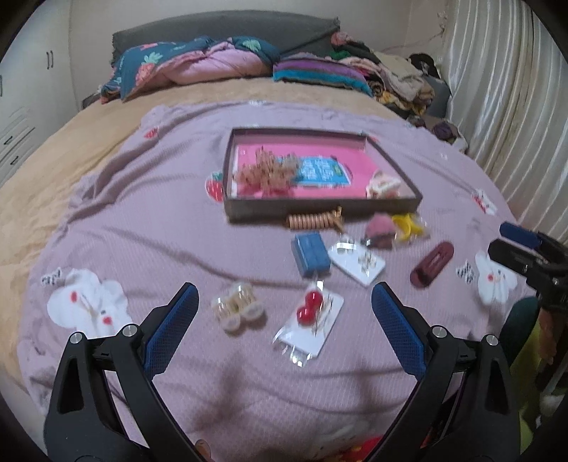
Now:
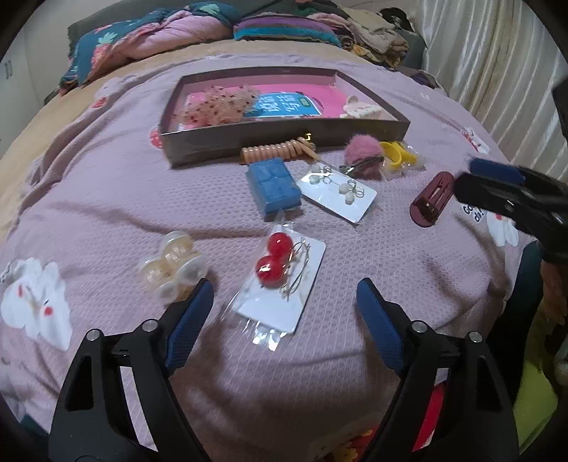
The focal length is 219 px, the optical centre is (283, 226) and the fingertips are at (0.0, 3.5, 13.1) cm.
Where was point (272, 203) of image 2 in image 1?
[310, 268]
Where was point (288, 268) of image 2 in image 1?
[318, 314]
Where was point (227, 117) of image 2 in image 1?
[276, 187]
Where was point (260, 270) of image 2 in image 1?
[299, 314]
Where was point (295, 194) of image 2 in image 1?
[327, 262]
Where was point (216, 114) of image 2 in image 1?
[267, 180]
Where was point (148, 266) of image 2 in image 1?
[220, 303]
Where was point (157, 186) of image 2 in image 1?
[220, 238]
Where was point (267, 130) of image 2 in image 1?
[308, 203]
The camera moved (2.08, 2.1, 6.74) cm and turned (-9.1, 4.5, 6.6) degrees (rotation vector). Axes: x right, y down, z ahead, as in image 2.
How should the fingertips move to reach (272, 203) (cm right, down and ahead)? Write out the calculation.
In image 1: (310, 268)
Lens distortion: small
With the camera's turn undone = (310, 268) rotated by (9.1, -4.5, -6.6) degrees = (295, 230)
Shift in y = 230 − 203 = 27 px
Pixels from centre = 230 − 226 = 4 px
Depth = (focal length × move down − pixels from centre × move ahead) ÷ shift = (219 × 2.1 − 4 × 6.74) ÷ 27 = (459.9 − 26.96) ÷ 27 = 432.94 ÷ 27 = 16.0 cm
Right of the camera = (x − centre x) × depth ÷ focal length = (272 − 283) × 16.0 ÷ 219 = -0.8 cm
Down from the camera = (y − centre y) × depth ÷ focal length = (203 − 226) × 16.0 ÷ 219 = -1.7 cm
From the fingertips = (right, down, depth) − fingertips = (-0.8, -1.7, 16.0) − (0.0, 3.5, 13.1) = (-0.8, -5.2, 2.9) cm
Between the fingers? no
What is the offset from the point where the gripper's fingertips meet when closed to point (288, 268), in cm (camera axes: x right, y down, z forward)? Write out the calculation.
In image 1: (318, 314)
Lens distortion: too large to triangulate
Depth ≈ 13.6 cm
Right of the camera = (x − centre x) × depth ÷ focal length = (288 − 283) × 13.6 ÷ 219 = 0.3 cm
Down from the camera = (y − centre y) × depth ÷ focal length = (268 − 226) × 13.6 ÷ 219 = 2.6 cm
From the fingertips = (right, down, depth) − fingertips = (0.3, 2.6, 13.6) − (0.0, 3.5, 13.1) = (0.3, -0.9, 0.5) cm
Between the fingers? maybe
